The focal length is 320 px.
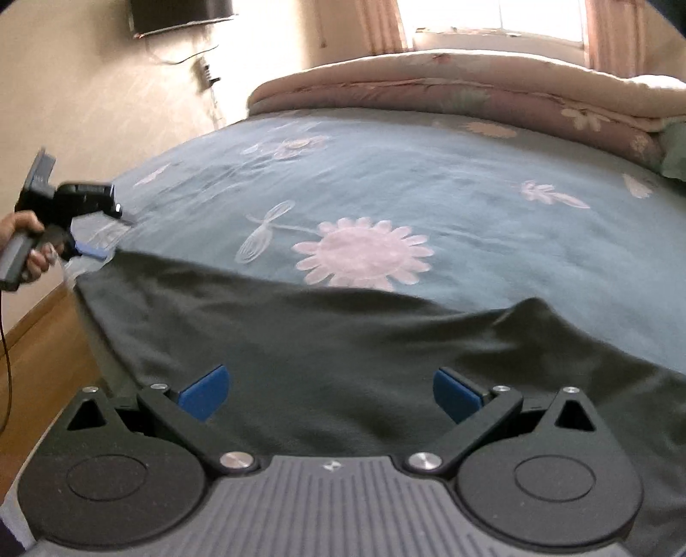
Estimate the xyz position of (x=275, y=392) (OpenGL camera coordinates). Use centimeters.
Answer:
(-4.0, -6.6, -20.4)

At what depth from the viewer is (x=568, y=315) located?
21.8 centimetres

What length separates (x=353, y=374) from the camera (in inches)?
8.16

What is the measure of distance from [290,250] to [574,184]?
1.538 feet

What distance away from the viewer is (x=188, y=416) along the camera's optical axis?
0.238 ft

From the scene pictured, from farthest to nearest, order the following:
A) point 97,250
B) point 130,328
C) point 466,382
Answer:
point 97,250
point 130,328
point 466,382

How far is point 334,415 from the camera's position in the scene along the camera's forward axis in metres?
0.187

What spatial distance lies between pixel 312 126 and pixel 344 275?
27.41 inches

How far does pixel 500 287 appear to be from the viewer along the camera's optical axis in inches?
10.20

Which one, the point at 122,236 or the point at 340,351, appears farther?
the point at 122,236

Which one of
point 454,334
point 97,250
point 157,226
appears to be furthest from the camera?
point 157,226

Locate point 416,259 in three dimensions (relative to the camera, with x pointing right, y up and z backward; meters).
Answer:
(0.079, 0.034, -0.307)

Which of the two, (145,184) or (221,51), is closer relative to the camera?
(145,184)

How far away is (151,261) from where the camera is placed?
36.2 centimetres

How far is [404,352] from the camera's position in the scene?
214mm

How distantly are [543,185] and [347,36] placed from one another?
2585 mm

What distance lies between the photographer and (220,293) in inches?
11.35

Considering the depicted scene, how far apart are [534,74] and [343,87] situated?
2.221ft

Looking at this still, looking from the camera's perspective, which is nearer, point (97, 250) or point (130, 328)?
point (130, 328)

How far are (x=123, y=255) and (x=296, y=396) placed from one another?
0.373m

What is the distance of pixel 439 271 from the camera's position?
28.8 cm

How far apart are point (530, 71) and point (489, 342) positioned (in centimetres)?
85.1

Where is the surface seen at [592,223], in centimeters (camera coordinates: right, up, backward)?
(33.7, 9.2, -31.1)
